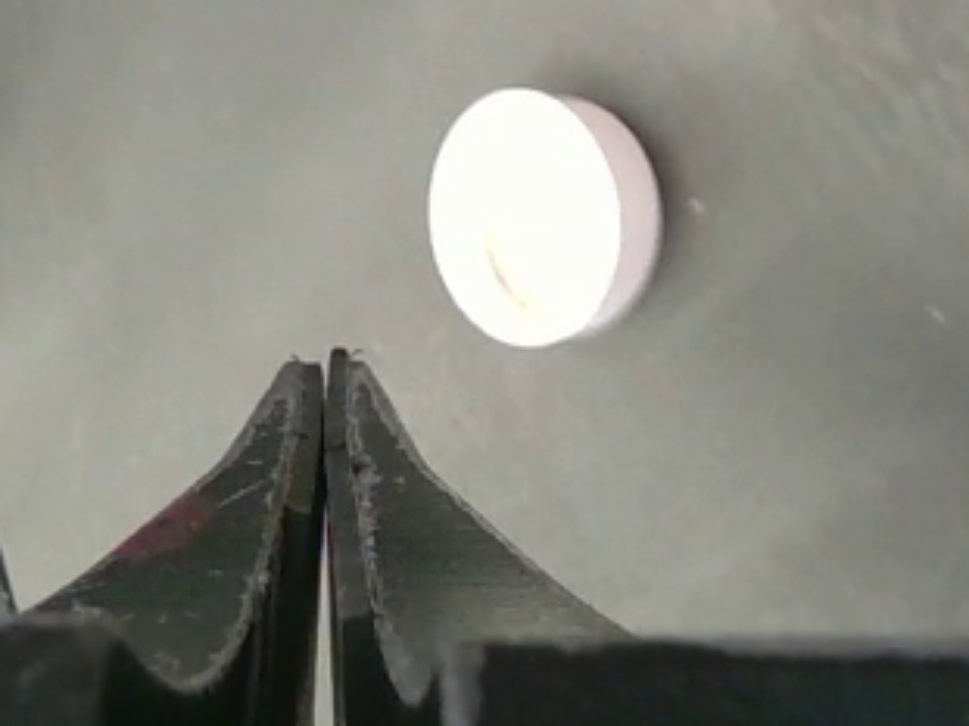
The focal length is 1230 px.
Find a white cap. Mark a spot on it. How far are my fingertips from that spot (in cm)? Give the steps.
Where the fingertips would meet: pixel (327, 388), depth ≈ 14.9 cm
White cap: pixel (540, 194), depth ≈ 19.1 cm
Forward = object depth − fingertip depth = 19.1 − 14.9 = 4.2 cm
Right of the fingertips ≈ 3.2 cm
Down from the fingertips ≈ -2.4 cm
Distance = √(forward² + right² + down²) = √(4.2² + 3.2² + (-2.4)²) = 5.8 cm
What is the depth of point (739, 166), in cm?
17.4
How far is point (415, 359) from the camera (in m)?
0.231
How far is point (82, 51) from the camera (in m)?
0.338
